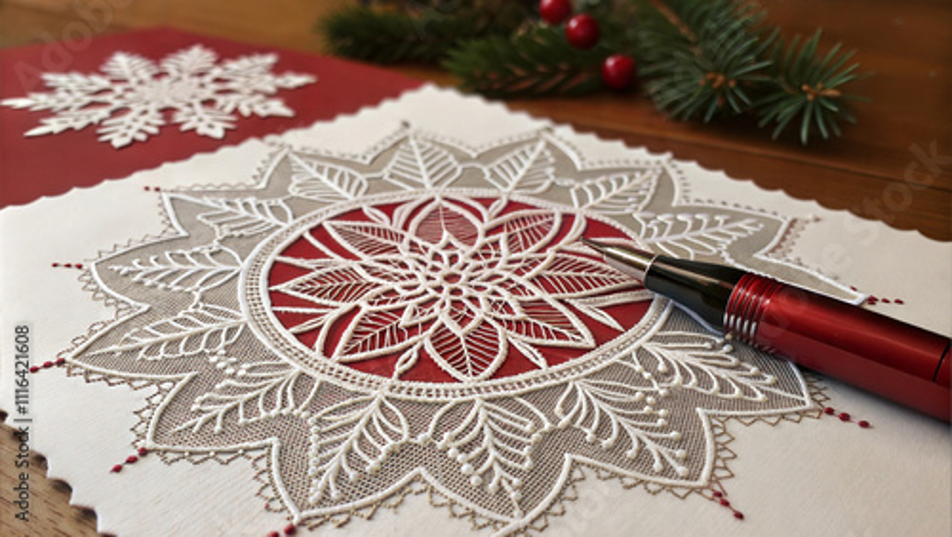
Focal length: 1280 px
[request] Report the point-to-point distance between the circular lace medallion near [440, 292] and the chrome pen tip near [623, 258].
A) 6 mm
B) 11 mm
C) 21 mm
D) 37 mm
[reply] D) 37 mm
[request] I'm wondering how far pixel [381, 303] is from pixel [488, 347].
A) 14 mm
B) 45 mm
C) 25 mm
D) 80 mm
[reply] C) 25 mm
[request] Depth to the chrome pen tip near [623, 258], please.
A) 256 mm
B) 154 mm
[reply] A) 256 mm
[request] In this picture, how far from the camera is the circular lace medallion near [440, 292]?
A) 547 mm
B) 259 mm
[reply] B) 259 mm
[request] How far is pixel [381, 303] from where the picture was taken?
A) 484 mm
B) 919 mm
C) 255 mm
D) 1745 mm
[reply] C) 255 mm
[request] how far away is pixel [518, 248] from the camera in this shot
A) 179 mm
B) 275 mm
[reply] B) 275 mm
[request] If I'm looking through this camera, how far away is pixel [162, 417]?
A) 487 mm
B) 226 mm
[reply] B) 226 mm
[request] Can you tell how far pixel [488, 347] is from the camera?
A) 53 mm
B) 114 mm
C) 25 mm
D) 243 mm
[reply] D) 243 mm
